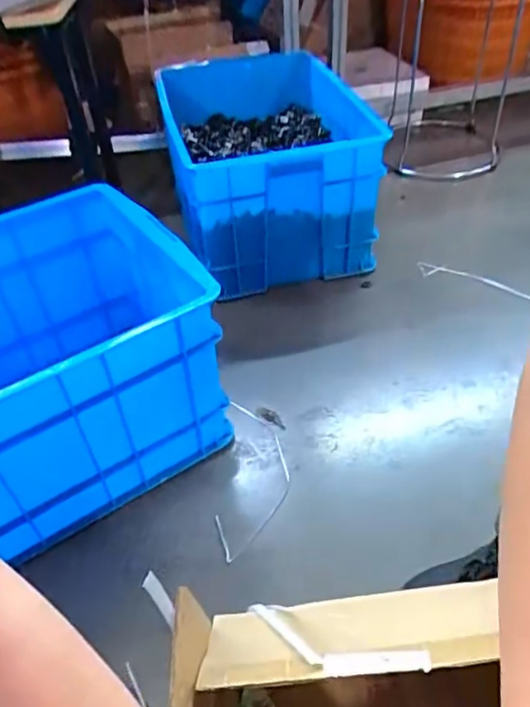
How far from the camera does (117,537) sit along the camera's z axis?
793 mm

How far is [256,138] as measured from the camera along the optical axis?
1320 mm

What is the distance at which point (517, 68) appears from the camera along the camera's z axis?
157.6 centimetres

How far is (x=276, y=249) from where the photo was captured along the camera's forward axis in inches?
45.11

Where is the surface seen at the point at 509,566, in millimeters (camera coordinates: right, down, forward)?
(113, 98, 259)

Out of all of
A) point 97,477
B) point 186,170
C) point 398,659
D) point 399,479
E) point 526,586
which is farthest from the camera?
point 186,170

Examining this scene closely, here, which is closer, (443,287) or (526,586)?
(526,586)

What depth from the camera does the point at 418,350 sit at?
1.01 metres

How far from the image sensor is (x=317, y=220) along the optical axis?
1.07m

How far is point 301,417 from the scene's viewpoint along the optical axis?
915 mm

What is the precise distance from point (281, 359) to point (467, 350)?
0.33 metres

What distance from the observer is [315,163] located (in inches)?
36.98

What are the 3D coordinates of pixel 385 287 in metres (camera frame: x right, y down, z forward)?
(0.241, -0.131, 1.120)

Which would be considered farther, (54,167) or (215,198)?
(54,167)

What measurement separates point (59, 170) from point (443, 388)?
1.17 meters

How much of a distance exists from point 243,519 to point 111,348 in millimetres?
322

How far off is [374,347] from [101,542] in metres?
0.57

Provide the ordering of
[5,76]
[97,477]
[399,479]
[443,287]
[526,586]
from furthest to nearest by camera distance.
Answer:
[5,76]
[443,287]
[399,479]
[97,477]
[526,586]

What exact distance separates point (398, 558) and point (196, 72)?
114.3 cm

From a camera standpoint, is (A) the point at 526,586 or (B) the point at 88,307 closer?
(A) the point at 526,586

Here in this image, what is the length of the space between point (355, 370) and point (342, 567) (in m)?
0.34

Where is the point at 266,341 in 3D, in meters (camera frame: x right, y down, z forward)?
(0.002, -0.023, 1.055)

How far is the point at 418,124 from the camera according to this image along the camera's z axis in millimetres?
1615
